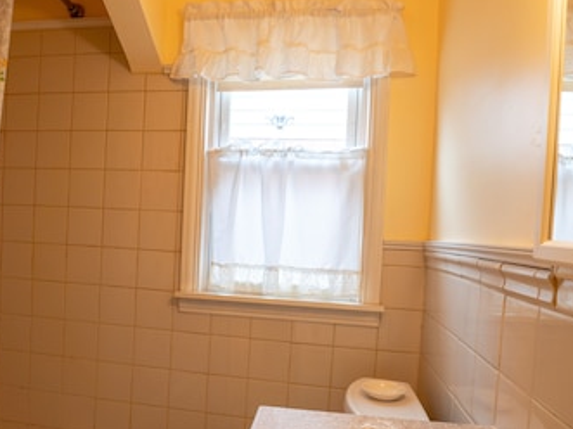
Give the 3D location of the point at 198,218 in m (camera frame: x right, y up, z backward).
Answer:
(-0.36, -0.02, -1.73)

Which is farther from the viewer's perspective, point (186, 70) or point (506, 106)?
point (186, 70)

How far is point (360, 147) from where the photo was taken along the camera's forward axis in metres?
1.75

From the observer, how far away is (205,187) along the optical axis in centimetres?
175

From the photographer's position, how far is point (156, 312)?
5.63 feet

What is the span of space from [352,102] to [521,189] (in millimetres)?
949

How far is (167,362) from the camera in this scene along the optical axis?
1.70 meters

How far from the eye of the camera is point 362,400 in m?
1.39

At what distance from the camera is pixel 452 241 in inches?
54.4

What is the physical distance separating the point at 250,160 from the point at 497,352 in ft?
3.57

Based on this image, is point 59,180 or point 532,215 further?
point 59,180

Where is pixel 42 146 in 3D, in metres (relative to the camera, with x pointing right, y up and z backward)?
(-1.04, 0.29, -1.79)

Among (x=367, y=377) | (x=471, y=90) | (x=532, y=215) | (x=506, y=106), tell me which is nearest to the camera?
(x=532, y=215)

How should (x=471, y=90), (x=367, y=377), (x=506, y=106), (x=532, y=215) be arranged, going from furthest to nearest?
(x=367, y=377), (x=471, y=90), (x=506, y=106), (x=532, y=215)

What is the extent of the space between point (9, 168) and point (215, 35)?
1.04 metres

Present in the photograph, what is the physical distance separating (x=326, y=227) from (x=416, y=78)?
620mm

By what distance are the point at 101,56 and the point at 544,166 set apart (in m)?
1.63

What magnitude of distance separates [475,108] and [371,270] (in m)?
0.67

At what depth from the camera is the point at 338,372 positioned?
1670mm

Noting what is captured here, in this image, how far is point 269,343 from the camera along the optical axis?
1.68m

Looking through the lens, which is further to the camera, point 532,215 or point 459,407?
point 459,407

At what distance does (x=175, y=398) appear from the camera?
66.2 inches

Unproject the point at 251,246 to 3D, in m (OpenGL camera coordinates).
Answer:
(-0.15, -0.13, -1.75)
